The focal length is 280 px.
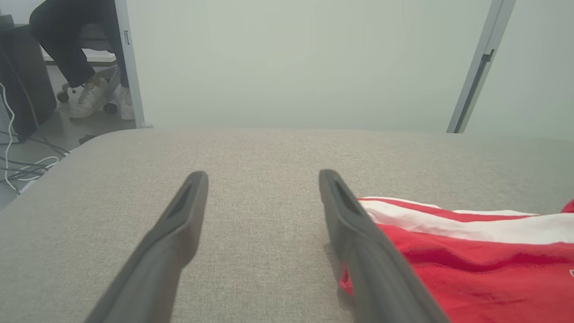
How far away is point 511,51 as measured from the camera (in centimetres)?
84.7

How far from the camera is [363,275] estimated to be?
0.228ft

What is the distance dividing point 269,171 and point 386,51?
615 mm

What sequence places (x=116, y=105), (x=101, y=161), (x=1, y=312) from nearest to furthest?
1. (x=1, y=312)
2. (x=101, y=161)
3. (x=116, y=105)

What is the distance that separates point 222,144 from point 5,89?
4.199 feet

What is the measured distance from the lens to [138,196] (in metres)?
0.335

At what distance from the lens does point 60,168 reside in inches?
15.91

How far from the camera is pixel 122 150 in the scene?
0.446 m

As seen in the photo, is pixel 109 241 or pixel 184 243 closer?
pixel 184 243

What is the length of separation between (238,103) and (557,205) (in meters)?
0.734

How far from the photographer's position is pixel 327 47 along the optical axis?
79.7 cm

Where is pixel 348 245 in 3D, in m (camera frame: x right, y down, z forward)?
(0.017, 0.023, 0.079)

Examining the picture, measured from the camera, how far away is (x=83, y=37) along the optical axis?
57.45 inches

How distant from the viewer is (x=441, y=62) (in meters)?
0.845

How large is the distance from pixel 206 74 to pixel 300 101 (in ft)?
0.957

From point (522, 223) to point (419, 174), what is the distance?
13.5 cm

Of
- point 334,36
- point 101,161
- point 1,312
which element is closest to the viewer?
point 1,312

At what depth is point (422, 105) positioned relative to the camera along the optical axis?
907mm

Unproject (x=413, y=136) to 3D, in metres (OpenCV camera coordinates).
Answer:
(0.247, -0.050, 0.563)

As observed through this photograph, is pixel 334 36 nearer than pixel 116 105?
Yes

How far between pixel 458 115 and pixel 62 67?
190.3cm

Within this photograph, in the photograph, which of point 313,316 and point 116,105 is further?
point 116,105

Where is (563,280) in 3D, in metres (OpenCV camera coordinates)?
(0.245, 0.106, 0.250)
